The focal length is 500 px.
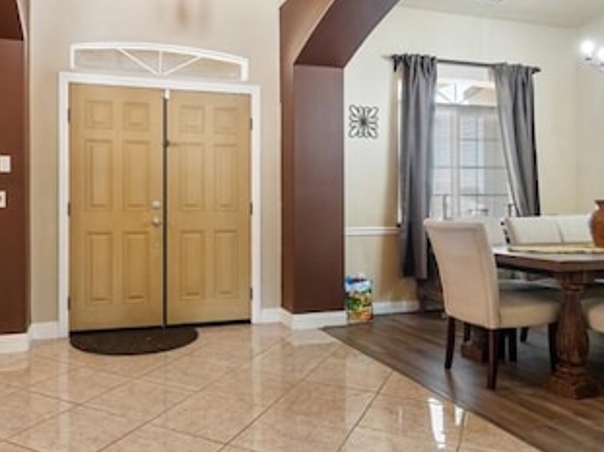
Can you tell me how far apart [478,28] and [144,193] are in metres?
3.83

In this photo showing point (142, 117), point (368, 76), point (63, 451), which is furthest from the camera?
point (368, 76)

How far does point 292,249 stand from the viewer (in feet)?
14.0

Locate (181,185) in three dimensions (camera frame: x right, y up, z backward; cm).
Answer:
(-104, 35, -415)

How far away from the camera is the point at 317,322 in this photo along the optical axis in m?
4.36

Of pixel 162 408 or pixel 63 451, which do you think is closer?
pixel 63 451

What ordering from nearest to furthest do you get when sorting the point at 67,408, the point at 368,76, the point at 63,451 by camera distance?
the point at 63,451 < the point at 67,408 < the point at 368,76

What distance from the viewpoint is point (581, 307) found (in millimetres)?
3095

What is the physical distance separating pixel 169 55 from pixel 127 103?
578 mm

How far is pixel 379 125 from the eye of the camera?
4965 mm

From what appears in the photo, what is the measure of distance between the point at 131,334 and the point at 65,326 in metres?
0.52

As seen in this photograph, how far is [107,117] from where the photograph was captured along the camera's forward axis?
387 centimetres

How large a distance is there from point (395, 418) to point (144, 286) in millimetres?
2323

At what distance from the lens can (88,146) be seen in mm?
3823

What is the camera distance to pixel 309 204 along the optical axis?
14.1 ft

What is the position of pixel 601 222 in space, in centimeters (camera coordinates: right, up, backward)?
(190, 4, -358)

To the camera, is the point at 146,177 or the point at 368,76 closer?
the point at 146,177

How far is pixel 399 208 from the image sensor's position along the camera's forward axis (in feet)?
16.4

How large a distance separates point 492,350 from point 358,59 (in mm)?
2969

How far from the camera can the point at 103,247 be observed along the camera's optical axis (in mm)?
3923

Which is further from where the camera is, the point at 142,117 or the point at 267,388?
the point at 142,117

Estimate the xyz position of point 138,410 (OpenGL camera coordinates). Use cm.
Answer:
(-87, -96, -258)

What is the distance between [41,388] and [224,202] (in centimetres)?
209
